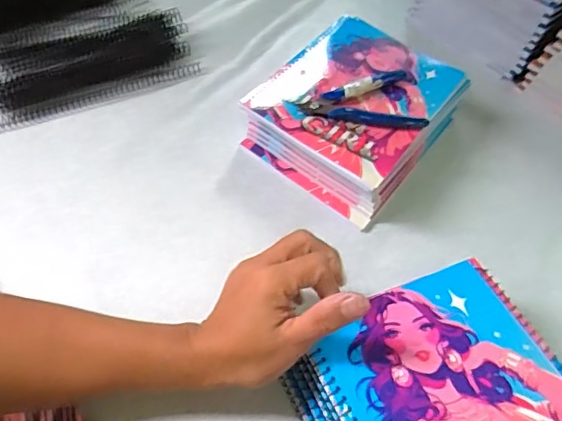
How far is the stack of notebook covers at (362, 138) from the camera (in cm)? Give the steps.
Edges: (395, 38), (291, 182)
True size ≈ 18.0 cm
Size in pixels = √((395 − 291)² + (182 − 38)²) = 178 px
Focal length ≈ 500 px
Distance from the camera = focal length × true size / size in pixels = 500 × 18.0 / 178 = 50.6 cm
